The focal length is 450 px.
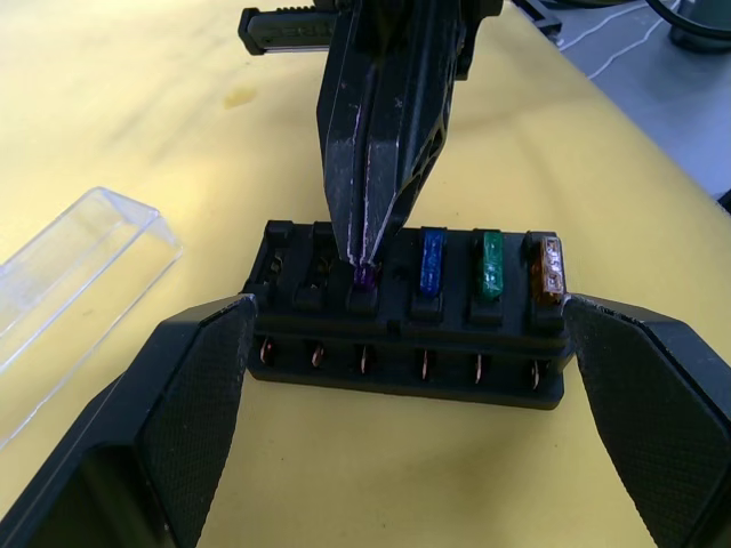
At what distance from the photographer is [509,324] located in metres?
0.121

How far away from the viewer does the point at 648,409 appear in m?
0.071

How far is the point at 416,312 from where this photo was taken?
12.2cm

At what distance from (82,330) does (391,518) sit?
0.128 m

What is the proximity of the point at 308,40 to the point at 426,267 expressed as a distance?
0.090 metres

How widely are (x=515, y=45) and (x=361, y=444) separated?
0.247m

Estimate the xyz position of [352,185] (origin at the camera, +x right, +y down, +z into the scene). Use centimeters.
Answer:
(-0.3, -2.1, 10.8)

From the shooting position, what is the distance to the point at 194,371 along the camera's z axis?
0.070 metres

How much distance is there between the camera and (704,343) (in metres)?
0.069

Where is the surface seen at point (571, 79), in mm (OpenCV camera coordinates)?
(111, -105, 238)

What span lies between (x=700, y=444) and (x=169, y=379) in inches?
2.93

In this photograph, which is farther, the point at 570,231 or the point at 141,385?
the point at 570,231

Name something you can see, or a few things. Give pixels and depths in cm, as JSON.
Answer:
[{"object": "blue fuse", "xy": [432, 260], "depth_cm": 12.8}, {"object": "orange fuse", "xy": [545, 265], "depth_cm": 12.4}, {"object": "box", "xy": [411, 341], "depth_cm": 12.6}, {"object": "green fuse", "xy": [490, 263], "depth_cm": 12.5}, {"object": "purple fuse", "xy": [362, 275], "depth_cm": 12.6}]

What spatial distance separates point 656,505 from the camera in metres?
0.069

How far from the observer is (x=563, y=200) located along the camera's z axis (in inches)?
7.25

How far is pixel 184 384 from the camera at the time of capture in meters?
0.067

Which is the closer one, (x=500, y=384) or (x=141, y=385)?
(x=141, y=385)

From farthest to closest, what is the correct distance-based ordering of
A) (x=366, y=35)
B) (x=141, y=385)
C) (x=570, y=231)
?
(x=570, y=231)
(x=366, y=35)
(x=141, y=385)
